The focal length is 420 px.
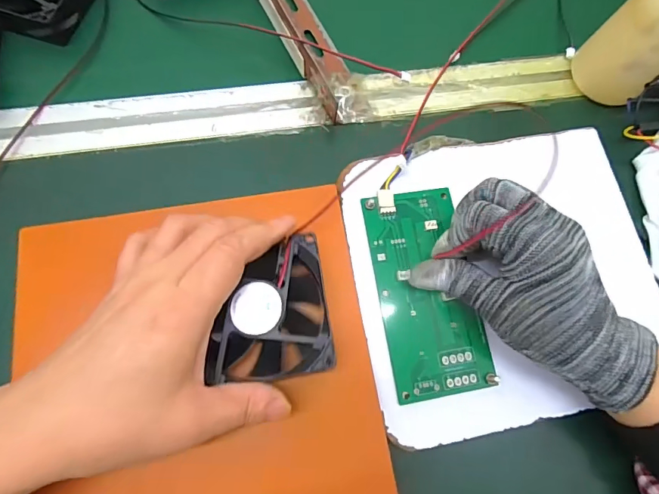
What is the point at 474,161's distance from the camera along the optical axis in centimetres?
30.8

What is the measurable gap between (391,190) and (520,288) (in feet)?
0.359

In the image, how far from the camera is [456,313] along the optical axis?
277 mm

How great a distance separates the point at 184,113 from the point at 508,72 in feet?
0.895

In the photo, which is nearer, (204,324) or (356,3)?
(204,324)

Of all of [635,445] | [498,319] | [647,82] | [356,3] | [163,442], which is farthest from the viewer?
[356,3]

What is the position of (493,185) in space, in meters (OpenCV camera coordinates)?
(0.098, -0.037, 0.245)

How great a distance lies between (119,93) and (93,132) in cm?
5.8

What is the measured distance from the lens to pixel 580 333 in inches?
8.66

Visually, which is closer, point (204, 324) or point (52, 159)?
point (204, 324)

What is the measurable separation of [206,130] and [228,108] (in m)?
0.026

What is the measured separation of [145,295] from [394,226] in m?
0.160

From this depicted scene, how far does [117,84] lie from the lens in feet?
1.157

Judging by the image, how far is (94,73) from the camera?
0.341m

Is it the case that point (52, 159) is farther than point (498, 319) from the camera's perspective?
Yes

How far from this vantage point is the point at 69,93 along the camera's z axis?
332mm

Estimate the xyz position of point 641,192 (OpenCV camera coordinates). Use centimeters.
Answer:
(24.9, -4.4, 32.2)

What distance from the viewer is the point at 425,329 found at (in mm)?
275

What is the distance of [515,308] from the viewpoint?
230mm

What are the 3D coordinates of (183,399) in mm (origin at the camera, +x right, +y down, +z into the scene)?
(-67, 69, 206)

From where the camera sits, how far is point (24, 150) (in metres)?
0.310

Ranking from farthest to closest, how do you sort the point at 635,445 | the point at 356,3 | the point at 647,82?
1. the point at 356,3
2. the point at 647,82
3. the point at 635,445

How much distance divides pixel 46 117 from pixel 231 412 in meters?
0.259
